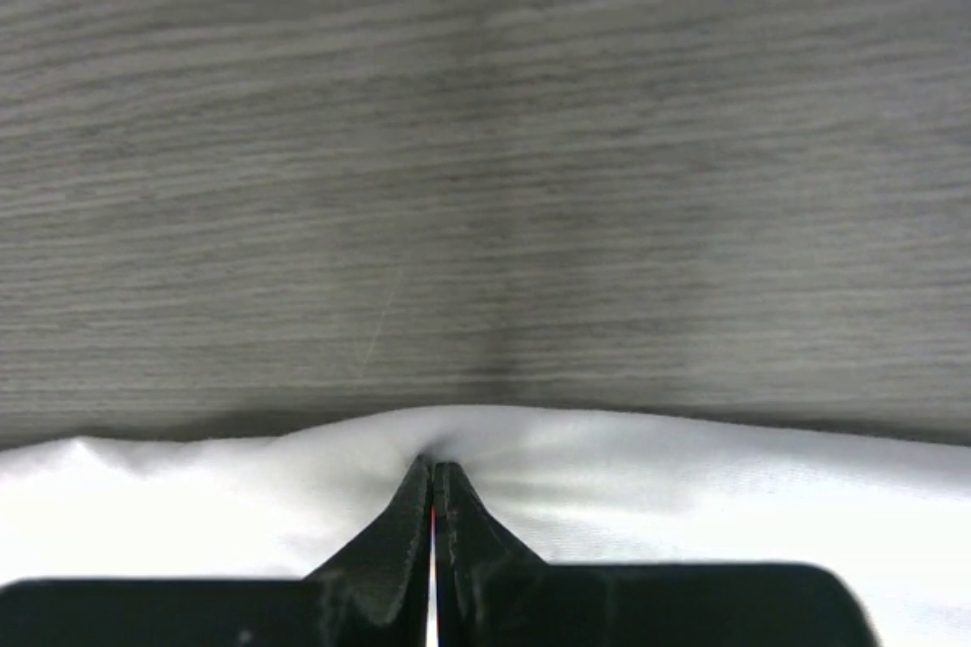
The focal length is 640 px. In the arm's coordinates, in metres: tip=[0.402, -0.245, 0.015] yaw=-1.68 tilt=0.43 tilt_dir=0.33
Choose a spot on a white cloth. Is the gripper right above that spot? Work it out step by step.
White cloth: pixel (618, 488)
Going straight down, the gripper lands at: (438, 468)
Gap right in the image ≈ 0.041 m
Gap up in the image ≈ 0.003 m
Image right, in the arm's axes = (cos(yaw), sin(yaw)) = (cos(-1.68), sin(-1.68)) = (-0.109, -0.994)
Image up, in the arm's axes = (-sin(yaw), cos(yaw)) = (0.994, -0.109)
Move = gap right × image right + gap up × image up = 0.041 × (-0.109, -0.994) + 0.003 × (0.994, -0.109) = (-0.001, -0.041) m
Target = tip + move = (0.402, -0.245) + (-0.001, -0.041) = (0.401, -0.286) m
Length of the move = √((-0.001)² + (-0.041)²) = 0.041 m
Lined up (within 0.02 m)? 0.041 ≥ 0.02, so no
